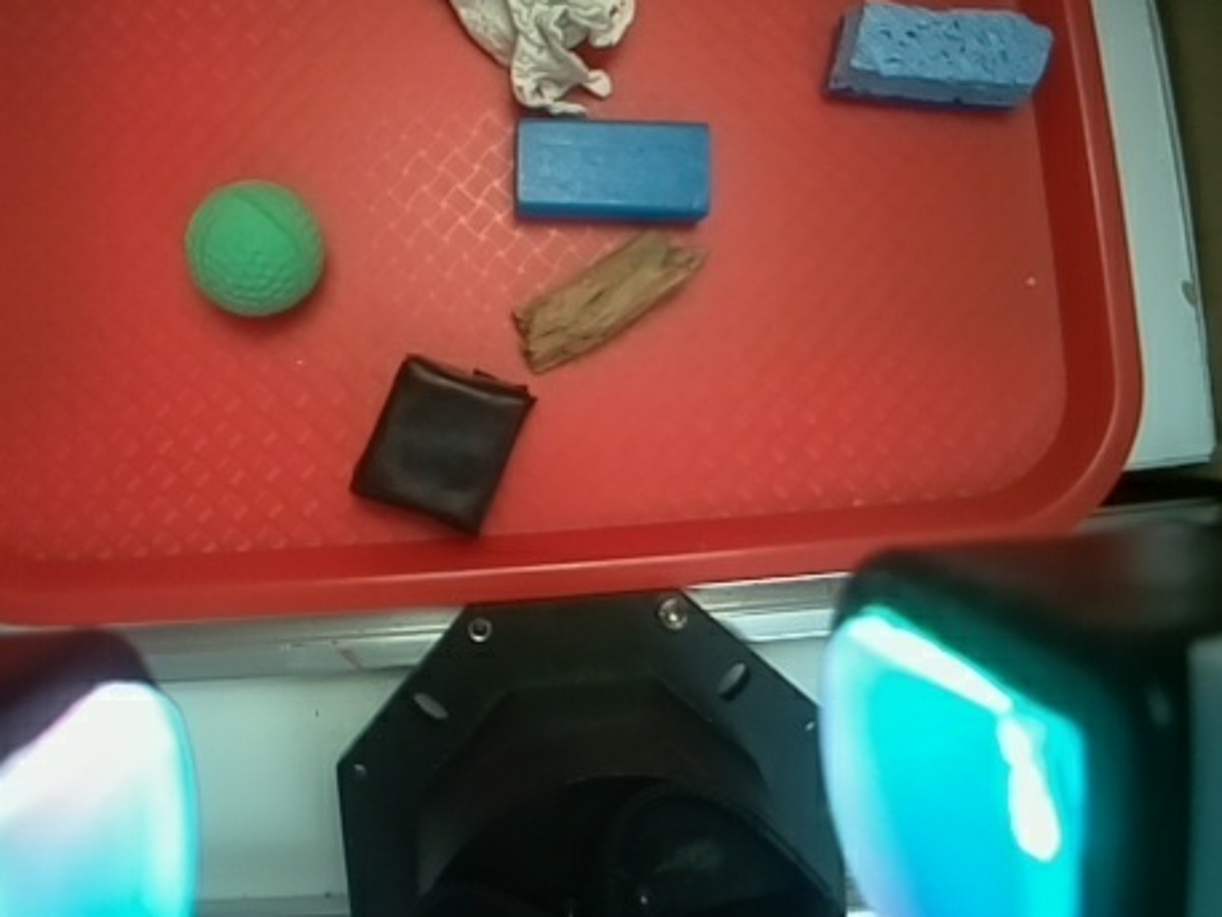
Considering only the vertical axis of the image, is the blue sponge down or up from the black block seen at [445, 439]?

Up.

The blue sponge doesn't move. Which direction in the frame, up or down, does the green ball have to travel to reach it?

Up.

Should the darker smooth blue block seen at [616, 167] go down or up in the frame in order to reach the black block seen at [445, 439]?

Down.

